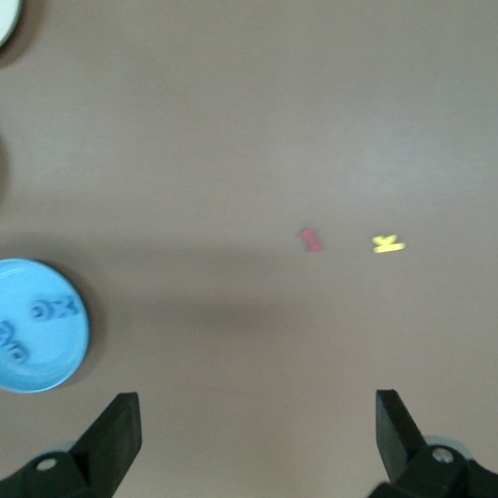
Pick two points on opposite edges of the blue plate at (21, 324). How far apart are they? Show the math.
True size ≈ 19.5 cm
Opposite edges: (21, 259), (21, 391)
Size in pixels = 391 - 259 = 132 px
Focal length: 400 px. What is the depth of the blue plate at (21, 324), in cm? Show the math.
Depth = focal length * true size / size in pixels = 400 * 19.5 / 132 = 59.1 cm
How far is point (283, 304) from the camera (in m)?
0.555
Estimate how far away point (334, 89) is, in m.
0.513
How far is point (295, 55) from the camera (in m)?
0.512
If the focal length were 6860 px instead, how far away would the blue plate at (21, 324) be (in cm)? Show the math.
Depth = focal length * true size / size in pixels = 6860 * 19.5 / 132 = 1013.4 cm
